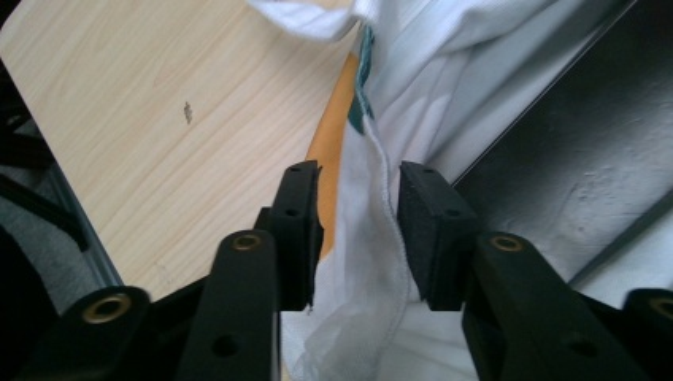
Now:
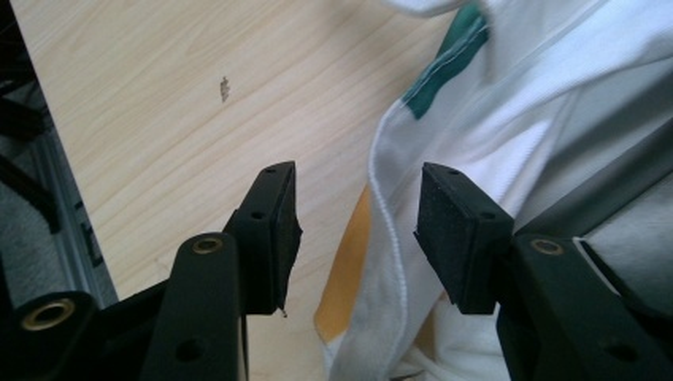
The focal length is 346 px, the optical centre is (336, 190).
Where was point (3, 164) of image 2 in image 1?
[27, 194]
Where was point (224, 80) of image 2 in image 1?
[187, 105]
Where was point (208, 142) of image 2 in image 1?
[182, 159]
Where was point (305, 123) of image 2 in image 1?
[256, 132]
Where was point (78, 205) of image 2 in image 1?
hidden
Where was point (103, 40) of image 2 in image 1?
[84, 83]
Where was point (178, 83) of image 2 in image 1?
[150, 112]
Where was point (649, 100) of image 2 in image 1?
[525, 75]
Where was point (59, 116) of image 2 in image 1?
[60, 154]
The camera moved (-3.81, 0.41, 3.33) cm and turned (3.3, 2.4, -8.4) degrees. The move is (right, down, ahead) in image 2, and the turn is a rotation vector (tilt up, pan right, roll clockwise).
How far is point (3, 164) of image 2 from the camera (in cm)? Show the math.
Same point in image 1: (27, 194)
Lens distortion: small
Corrected for the turn = (27, 194) rotated by (-3.3, -2.4, 8.4) degrees = (2, 166)
Parallax in y = 166 − 164 = 2 px, too small to triangulate
Depth by eye ≈ 91.4 cm
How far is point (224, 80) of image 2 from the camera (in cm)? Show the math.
Same point in image 1: (187, 105)
Lens distortion: small
Corrected for the turn = (187, 105) rotated by (-3.3, -2.4, 8.4) degrees = (185, 103)
Parallax in x = 185 − 224 = -39 px
Pixels from centre = 185 − 336 = -151 px
Depth = (focal length × move right − pixels from centre × move ahead) ÷ parallax = (346 × (-3.81) − (-151) × 3.33) ÷ (-39) = (-1318.26 − (-502.83)) ÷ (-39) = -815.43 ÷ (-39) = 20.9 cm
